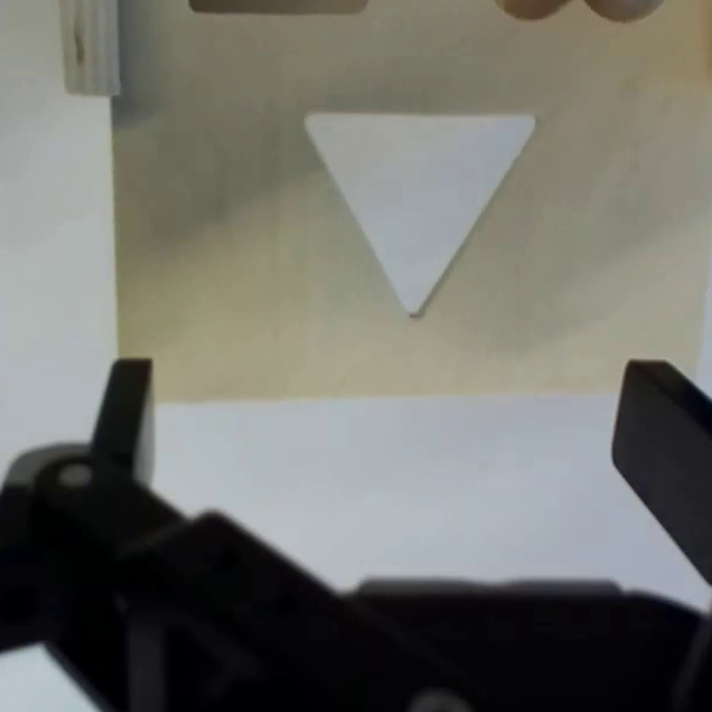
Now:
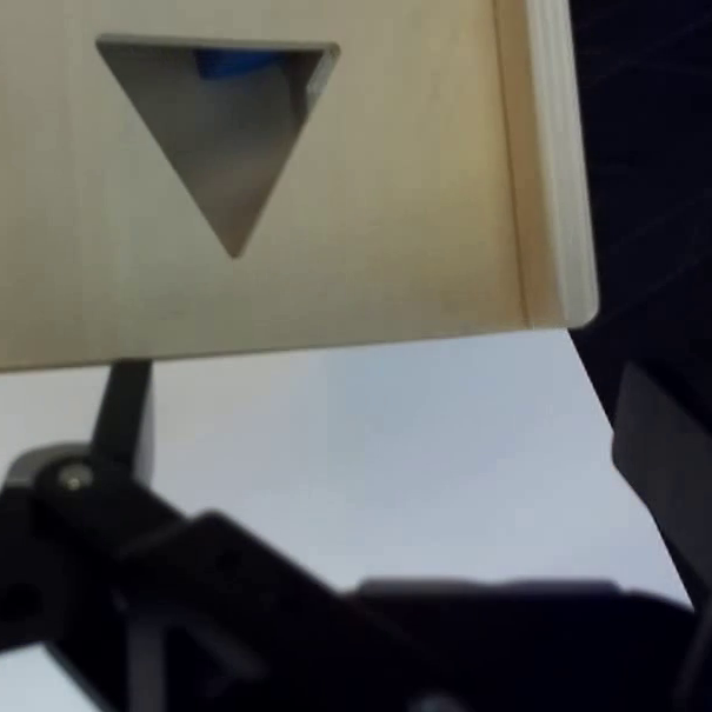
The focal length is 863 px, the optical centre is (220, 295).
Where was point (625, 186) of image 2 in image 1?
out of view
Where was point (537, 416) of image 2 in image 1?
out of view
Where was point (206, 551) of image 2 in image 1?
on the gripper
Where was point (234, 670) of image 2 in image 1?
on the gripper
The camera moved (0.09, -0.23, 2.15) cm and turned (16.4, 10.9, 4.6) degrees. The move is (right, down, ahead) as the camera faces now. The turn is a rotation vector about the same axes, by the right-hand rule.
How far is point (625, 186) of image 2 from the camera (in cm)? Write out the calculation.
Same point in image 1: out of view, so can't triangulate
Depth ≈ 122.8 cm
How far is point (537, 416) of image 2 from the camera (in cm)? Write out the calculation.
Same point in image 1: out of view, so can't triangulate
Depth ≈ 31.5 cm
